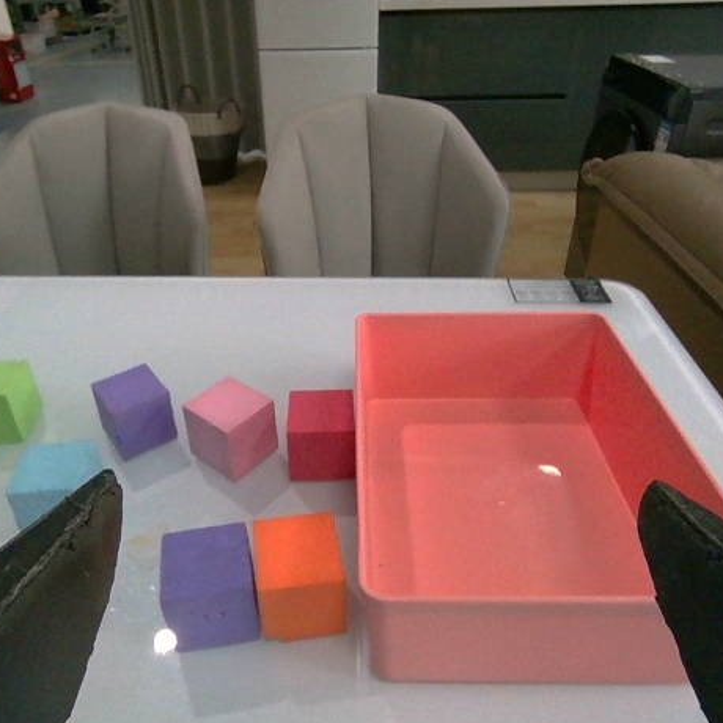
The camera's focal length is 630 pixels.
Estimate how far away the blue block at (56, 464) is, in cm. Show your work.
Real size ~ 7.6 cm
Endpoints: (10, 501), (88, 440)
Size in the image = sqrt((88 - 10)**2 + (501 - 440)**2) = 99 px
Distance from the camera = focal length * real size / size in the image = 630 * 7.6 / 99 = 48.4 cm
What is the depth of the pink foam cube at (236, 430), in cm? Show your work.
Real size ~ 8.4 cm
Endpoints: (205, 391), (260, 461)
Size in the image = sqrt((260 - 205)**2 + (461 - 391)**2) = 89 px
Distance from the camera = focal length * real size / size in the image = 630 * 8.4 / 89 = 59.5 cm
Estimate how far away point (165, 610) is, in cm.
41.0
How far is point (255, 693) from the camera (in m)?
0.415
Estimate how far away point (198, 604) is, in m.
0.412
